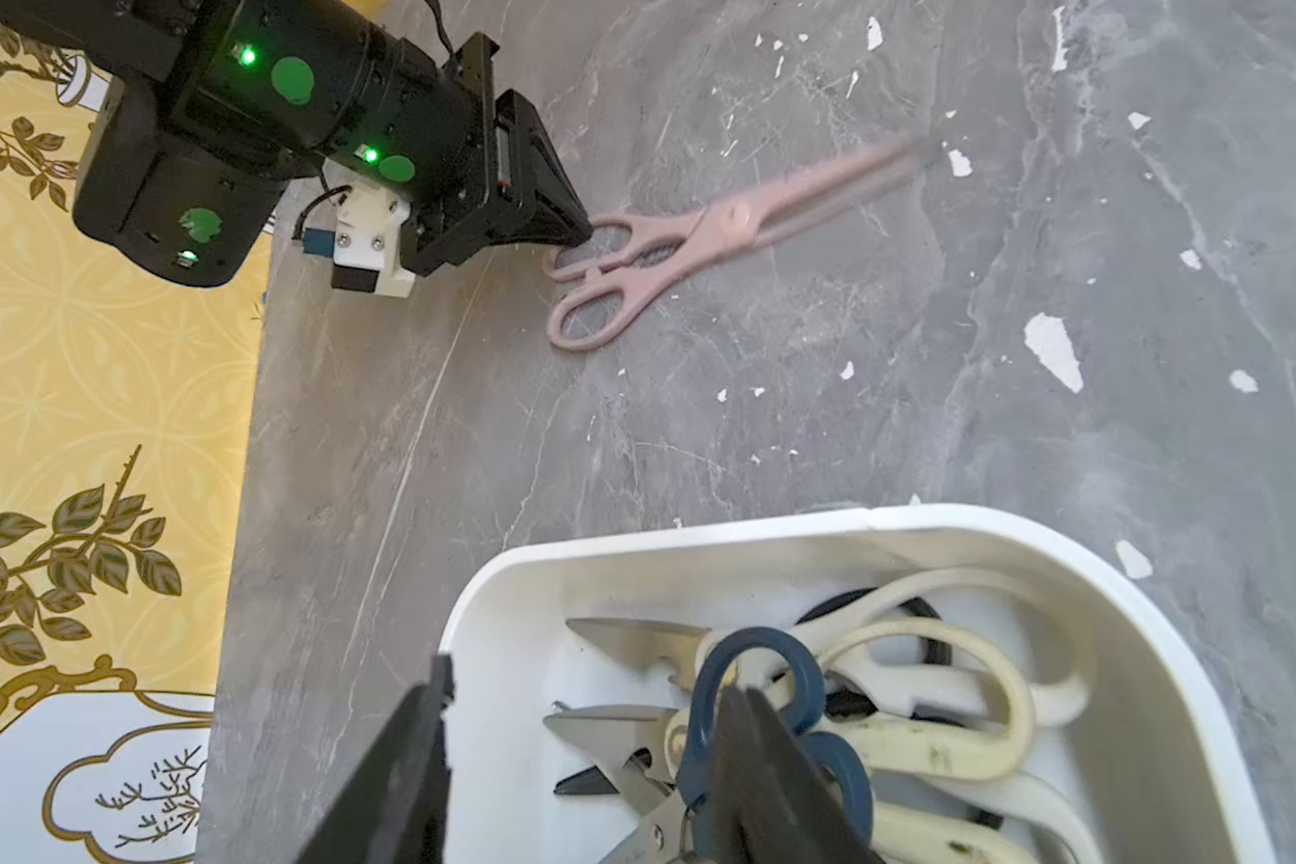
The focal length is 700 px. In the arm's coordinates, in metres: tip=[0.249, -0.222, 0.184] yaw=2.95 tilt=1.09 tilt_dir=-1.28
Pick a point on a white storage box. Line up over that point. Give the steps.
White storage box: pixel (1148, 768)
Spot straight below the gripper: (929, 695)
Offset right in the picture ~ 0.046 m
Offset up in the picture ~ -0.016 m
Picture right, in the arm's axes = (cos(yaw), sin(yaw)) = (cos(2.95), sin(2.95)) = (-0.982, 0.190)
Picture up, in the arm's axes = (-sin(yaw), cos(yaw)) = (-0.190, -0.982)
Move = offset right * picture right + offset up * picture up = 0.046 * (-0.982, 0.190) + (-0.016) * (-0.190, -0.982) = (-0.042, 0.024) m
Target = tip + move = (0.249, -0.222) + (-0.042, 0.024) = (0.207, -0.198) m
Distance to move = sqrt((-0.042)**2 + 0.024**2) = 0.048 m
Lined up before moving (within 0.02 m)? 0.048 >= 0.02, so no
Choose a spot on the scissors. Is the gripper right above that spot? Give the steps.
Scissors: pixel (754, 218)
Spot straight below the gripper: (929, 695)
Offset right in the picture ~ -0.045 m
Offset up in the picture ~ 0.186 m
Picture right, in the arm's axes = (cos(yaw), sin(yaw)) = (cos(2.95), sin(2.95)) = (-0.982, 0.190)
Picture up, in the arm's axes = (-sin(yaw), cos(yaw)) = (-0.190, -0.982)
Move = offset right * picture right + offset up * picture up = -0.045 * (-0.982, 0.190) + 0.186 * (-0.190, -0.982) = (0.009, -0.191) m
Target = tip + move = (0.249, -0.222) + (0.009, -0.191) = (0.258, -0.413) m
Distance to move = sqrt(0.009**2 + (-0.191)**2) = 0.191 m
Lined up (within 0.02 m)? 0.191 >= 0.02, so no
